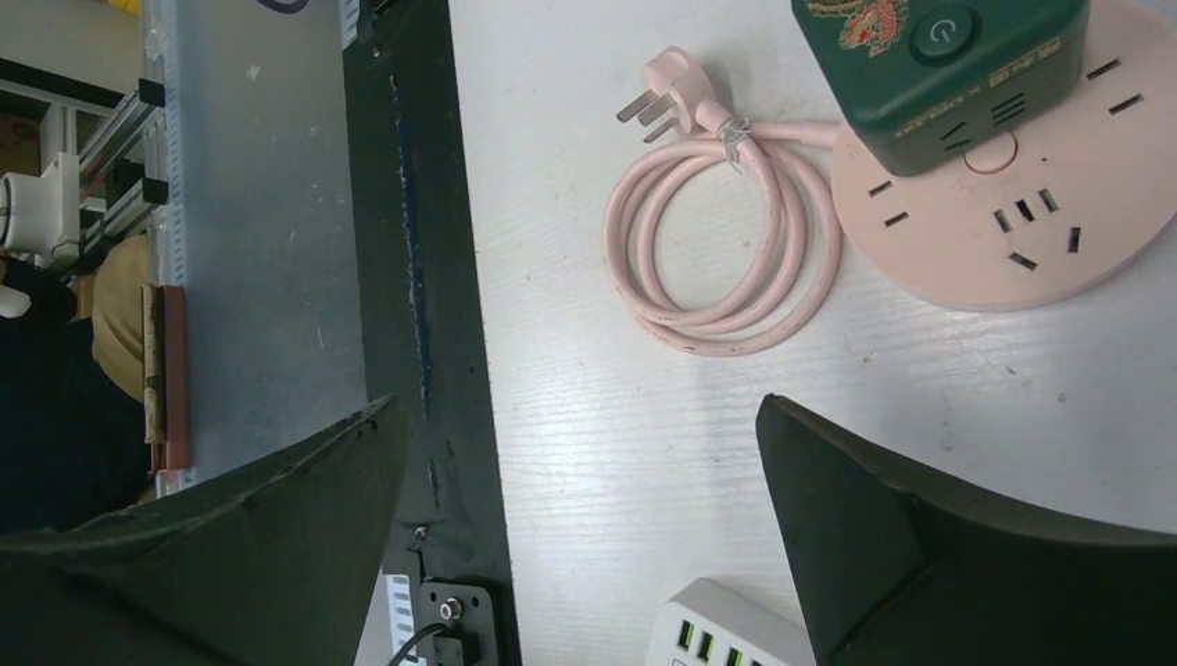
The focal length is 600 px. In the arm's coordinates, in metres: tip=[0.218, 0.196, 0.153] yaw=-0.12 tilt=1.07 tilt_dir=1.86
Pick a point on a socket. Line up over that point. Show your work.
Socket: at (998, 232)
Where the gripper would land: (775, 392)
Error right in the image ≈ 0.084 m
Error up in the image ≈ 0.052 m
Image right, in the arm's axes = (cos(yaw), sin(yaw)) = (cos(-0.12), sin(-0.12)) = (0.993, -0.120)
Image up, in the arm's axes = (-sin(yaw), cos(yaw)) = (0.120, 0.993)
Move = error right × image right + error up × image up = 0.084 × (0.993, -0.120) + 0.052 × (0.120, 0.993) = (0.090, 0.042) m
Target = tip + move = (0.218, 0.196) + (0.090, 0.042) = (0.308, 0.238) m
Distance to move = √(0.090² + 0.042²) = 0.099 m
Already lined up (within 0.02 m)? 0.099 ≥ 0.02, so no
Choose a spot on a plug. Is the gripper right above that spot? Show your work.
Plug: at (680, 90)
Where the gripper would land: (775, 392)
Error right in the image ≈ -0.027 m
Error up in the image ≈ 0.131 m
Image right, in the arm's axes = (cos(yaw), sin(yaw)) = (cos(-0.12), sin(-0.12)) = (0.993, -0.120)
Image up, in the arm's axes = (-sin(yaw), cos(yaw)) = (0.120, 0.993)
Move = error right × image right + error up × image up = -0.027 × (0.993, -0.120) + 0.131 × (0.120, 0.993) = (-0.011, 0.133) m
Target = tip + move = (0.218, 0.196) + (-0.011, 0.133) = (0.207, 0.329) m
Distance to move = √((-0.011)² + 0.133²) = 0.133 m
Lined up (within 0.02 m)? 0.133 ≥ 0.02, so no
